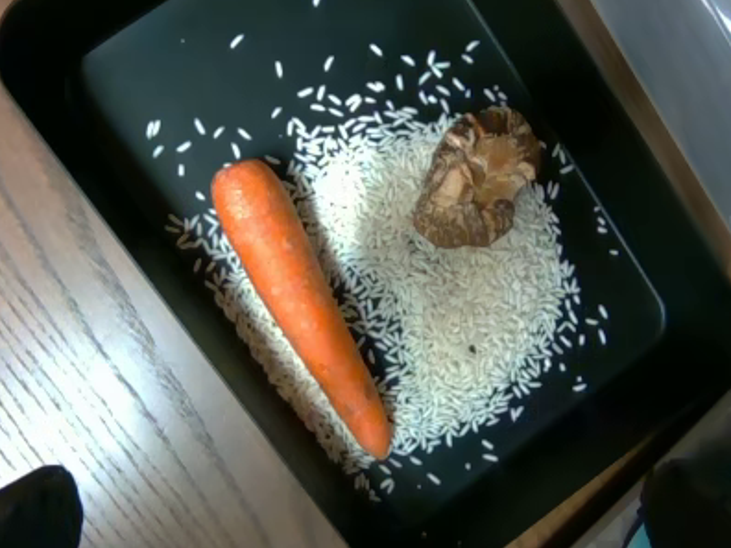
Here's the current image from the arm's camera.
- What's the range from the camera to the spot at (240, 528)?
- 10.3 inches
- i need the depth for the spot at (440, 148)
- 9.7 inches
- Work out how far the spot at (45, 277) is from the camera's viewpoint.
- 9.7 inches
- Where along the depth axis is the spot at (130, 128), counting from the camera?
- 9.8 inches
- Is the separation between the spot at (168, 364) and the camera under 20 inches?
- Yes
